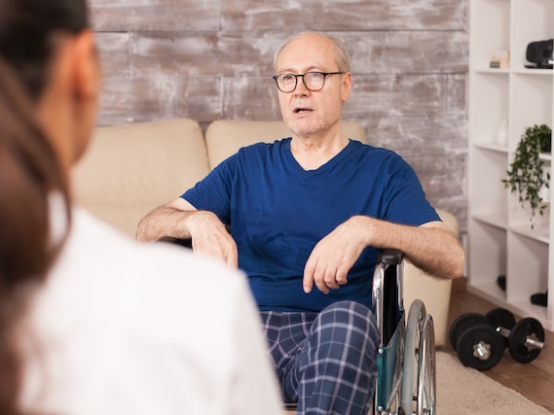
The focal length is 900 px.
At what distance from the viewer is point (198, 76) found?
379 centimetres

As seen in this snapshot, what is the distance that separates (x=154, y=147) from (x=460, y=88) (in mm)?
1537

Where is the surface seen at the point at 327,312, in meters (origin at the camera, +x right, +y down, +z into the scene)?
(0.10, 0.20, 1.72)

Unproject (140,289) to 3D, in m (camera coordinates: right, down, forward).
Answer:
(-0.11, 0.06, 0.71)

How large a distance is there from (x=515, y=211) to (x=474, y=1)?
96 cm

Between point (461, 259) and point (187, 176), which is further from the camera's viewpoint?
point (187, 176)

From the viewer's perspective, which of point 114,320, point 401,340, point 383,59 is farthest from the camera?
point 383,59

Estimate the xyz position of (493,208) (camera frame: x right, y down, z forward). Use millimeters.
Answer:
(1017, 5, 4211)

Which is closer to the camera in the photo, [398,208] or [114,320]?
[114,320]

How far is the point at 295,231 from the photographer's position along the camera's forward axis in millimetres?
2175

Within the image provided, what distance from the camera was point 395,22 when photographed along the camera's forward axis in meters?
3.98

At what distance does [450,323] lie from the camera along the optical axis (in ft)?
12.1

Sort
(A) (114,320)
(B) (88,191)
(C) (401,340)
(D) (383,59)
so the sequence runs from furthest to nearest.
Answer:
1. (D) (383,59)
2. (B) (88,191)
3. (C) (401,340)
4. (A) (114,320)

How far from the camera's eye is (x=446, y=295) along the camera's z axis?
3.25 meters

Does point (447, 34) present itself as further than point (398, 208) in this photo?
Yes

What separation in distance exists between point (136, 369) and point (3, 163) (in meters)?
0.19

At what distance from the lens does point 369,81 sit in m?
3.99

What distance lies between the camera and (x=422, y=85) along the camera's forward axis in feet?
13.4

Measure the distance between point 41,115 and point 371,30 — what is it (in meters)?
3.39

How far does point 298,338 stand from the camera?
202 cm

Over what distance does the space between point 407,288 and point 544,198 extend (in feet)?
2.99

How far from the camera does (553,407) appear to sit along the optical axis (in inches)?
110

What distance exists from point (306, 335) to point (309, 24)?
2.14 meters
